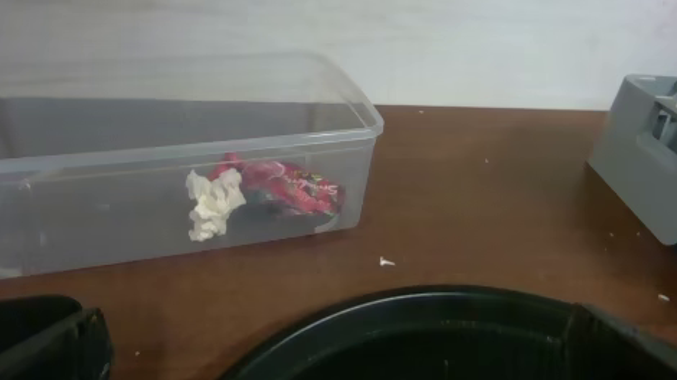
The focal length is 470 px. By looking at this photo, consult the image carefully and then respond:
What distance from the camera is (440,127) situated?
57.5cm

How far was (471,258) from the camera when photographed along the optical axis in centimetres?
37.6

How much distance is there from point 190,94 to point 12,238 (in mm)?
213

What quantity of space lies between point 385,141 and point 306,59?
0.133 m

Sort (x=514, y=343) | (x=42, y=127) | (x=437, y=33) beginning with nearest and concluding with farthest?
(x=514, y=343) < (x=42, y=127) < (x=437, y=33)

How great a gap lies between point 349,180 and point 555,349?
0.586 feet

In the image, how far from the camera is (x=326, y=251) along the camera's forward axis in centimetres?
37.2

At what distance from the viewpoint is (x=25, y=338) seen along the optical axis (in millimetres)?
269

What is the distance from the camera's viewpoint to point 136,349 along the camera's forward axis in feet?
0.940

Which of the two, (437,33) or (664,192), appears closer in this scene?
(664,192)

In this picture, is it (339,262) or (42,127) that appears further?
(42,127)

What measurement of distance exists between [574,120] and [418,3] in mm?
267

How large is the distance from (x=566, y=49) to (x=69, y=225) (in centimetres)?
60.5

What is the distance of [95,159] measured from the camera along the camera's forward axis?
28.2 cm

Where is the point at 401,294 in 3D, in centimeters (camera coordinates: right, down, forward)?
(4.2, 6.9, 31.3)

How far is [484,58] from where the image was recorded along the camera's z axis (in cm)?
60.5

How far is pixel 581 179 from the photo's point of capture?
0.491 metres

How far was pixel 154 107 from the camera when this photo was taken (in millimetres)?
456

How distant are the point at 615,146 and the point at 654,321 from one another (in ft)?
0.686

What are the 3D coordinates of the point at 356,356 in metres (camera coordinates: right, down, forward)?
(0.011, 0.101, 0.289)

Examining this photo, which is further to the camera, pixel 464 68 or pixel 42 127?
pixel 464 68

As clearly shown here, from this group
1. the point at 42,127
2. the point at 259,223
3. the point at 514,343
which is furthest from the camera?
the point at 42,127

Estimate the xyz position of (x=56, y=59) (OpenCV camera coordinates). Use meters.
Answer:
(-0.337, -0.156, 0.549)
